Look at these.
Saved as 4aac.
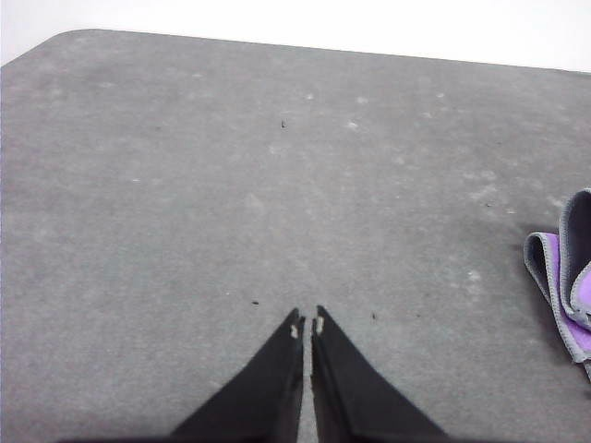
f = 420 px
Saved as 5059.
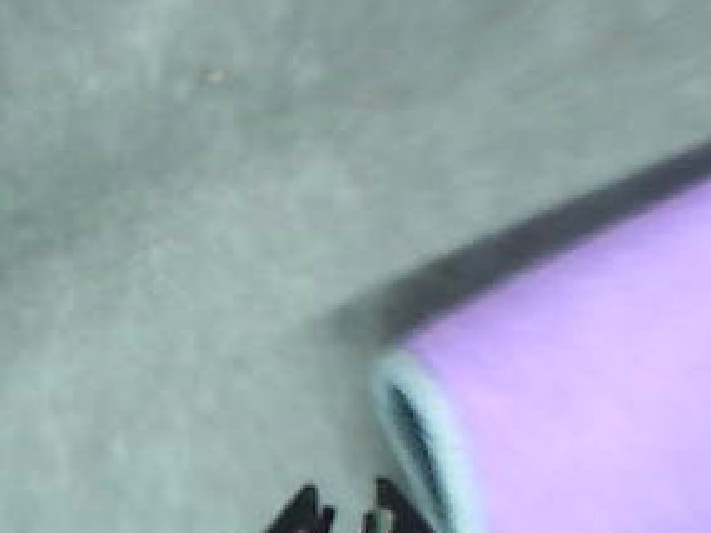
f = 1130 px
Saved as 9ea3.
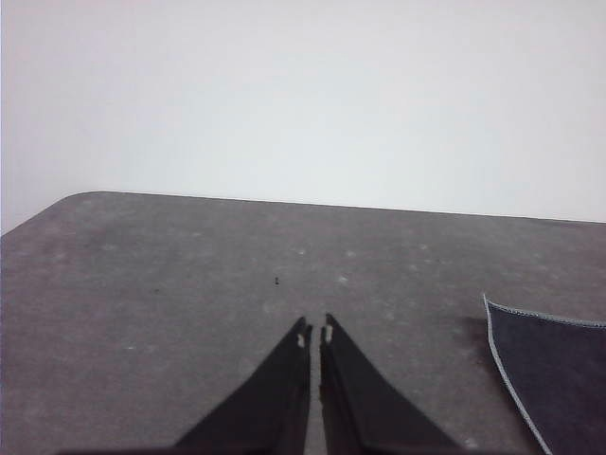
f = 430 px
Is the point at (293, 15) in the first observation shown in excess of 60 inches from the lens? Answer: no
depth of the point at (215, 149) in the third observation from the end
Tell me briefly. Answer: Maybe 15.7 inches.
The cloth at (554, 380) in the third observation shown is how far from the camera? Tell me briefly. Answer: The depth is 14.1 inches.
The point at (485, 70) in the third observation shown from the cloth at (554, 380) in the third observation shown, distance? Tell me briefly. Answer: Looks like 19.3 inches.
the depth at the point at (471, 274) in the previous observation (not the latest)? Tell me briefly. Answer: 9.1 inches from the camera.
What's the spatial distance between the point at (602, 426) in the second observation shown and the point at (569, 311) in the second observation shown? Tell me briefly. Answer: The distance is about 0.9 inches.
